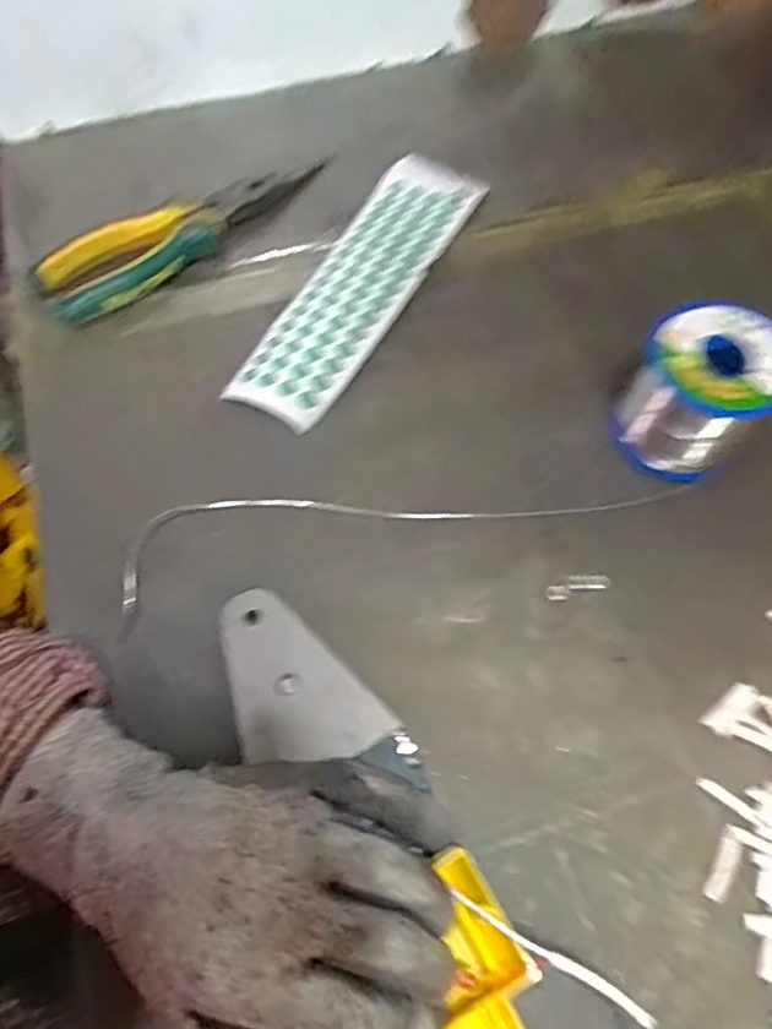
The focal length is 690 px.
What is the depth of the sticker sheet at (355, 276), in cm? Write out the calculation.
Opposite edges: (447, 168), (267, 413)
True size parallel to the image plane ≈ 18.3 cm
Size in pixels = √((447 - 267)² + (413 - 168)²) = 304 px
Distance = focal length · true size / size in pixels = 690 · 18.3 / 304 = 41.5 cm
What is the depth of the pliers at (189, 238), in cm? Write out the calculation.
Opposite edges: (39, 294), (327, 163)
True size parallel to the image plane ≈ 19.4 cm
Size in pixels = √((327 - 39)² + (294 - 163)²) = 316 px
Distance = focal length · true size / size in pixels = 690 · 19.4 / 316 = 42.4 cm
